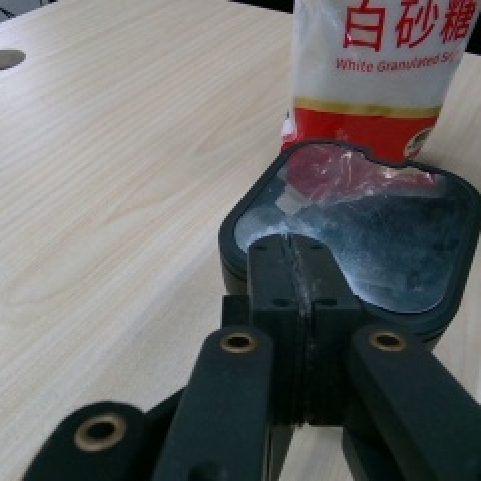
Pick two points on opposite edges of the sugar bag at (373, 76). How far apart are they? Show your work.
True span ≈ 8.5 cm
Edges: (292, 70), (449, 82)
Span in the image = √((449 − 292)² + (82 − 70)²) = 157 px
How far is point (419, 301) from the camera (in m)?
0.099
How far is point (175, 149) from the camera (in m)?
0.315
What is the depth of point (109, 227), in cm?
26.1
